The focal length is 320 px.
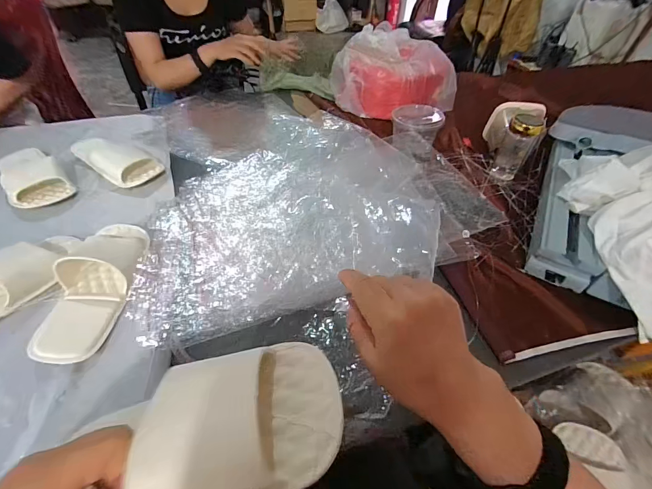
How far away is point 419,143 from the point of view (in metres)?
0.696

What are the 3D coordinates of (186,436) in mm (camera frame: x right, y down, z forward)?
(-84, 116, 192)

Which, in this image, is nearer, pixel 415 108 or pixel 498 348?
pixel 498 348

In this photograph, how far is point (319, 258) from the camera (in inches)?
19.54

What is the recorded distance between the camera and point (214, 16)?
112.5 centimetres

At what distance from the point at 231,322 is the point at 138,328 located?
11.8 cm

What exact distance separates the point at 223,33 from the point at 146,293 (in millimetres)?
1100

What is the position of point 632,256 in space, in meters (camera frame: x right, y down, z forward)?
(0.430, 0.016, 0.446)

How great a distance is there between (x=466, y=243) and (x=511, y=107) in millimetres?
432

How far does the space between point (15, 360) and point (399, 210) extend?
566mm

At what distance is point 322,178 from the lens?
61.8 cm

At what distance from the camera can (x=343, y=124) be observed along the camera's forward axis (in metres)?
0.710

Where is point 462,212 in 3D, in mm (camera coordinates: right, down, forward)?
(254, -59, 589)

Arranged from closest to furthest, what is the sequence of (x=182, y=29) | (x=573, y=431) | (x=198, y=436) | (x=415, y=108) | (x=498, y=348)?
(x=198, y=436), (x=498, y=348), (x=573, y=431), (x=415, y=108), (x=182, y=29)

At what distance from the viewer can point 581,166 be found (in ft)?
1.851

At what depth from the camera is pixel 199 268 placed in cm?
48.3

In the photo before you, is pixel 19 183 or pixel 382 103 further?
pixel 382 103

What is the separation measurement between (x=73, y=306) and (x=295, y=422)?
1.330ft

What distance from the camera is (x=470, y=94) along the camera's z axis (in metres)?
1.194

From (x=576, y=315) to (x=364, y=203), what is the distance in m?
0.358

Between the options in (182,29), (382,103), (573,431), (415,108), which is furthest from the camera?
(182,29)

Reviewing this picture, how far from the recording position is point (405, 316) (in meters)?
0.225

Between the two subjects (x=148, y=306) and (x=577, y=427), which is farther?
(x=577, y=427)
